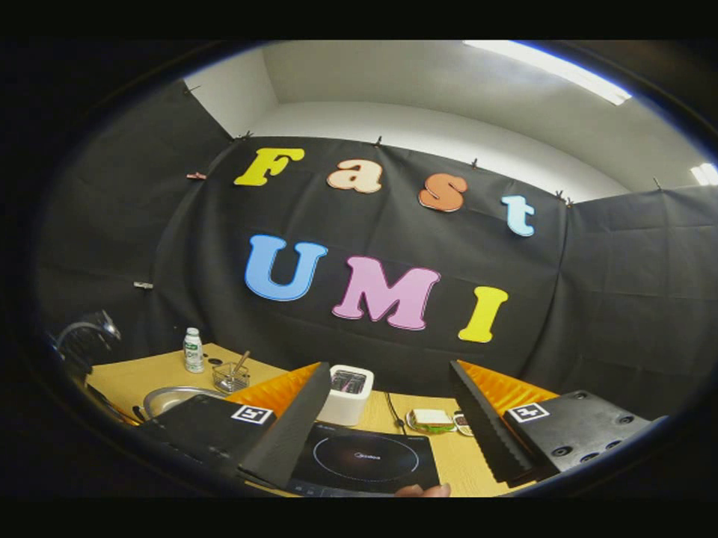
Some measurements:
How far do you reckon the spot at pixel [499, 152] is from the spot at pixel [414, 308]? Use centimeters. Answer: 98.2 centimetres.
Say the depth of the spot at pixel [417, 302]. Use centimeters. Answer: 76.9 centimetres.
Estimate how far from the lens the spot at pixel [499, 152] is. Use centimeters. Answer: 81.3 centimetres.
What distance separates the spot at pixel [400, 344] from the spot at pixel [417, 302]? Use centimeters. Answer: 18.3 centimetres.
Determine whether the spot at pixel [414, 308] is positioned at a distance of less than 33 centimetres from the camera. Yes or no? Answer: No.
Tell me the distance between the camera and the spot at pixel [292, 303]. Use centimeters. Answer: 81.6 centimetres.
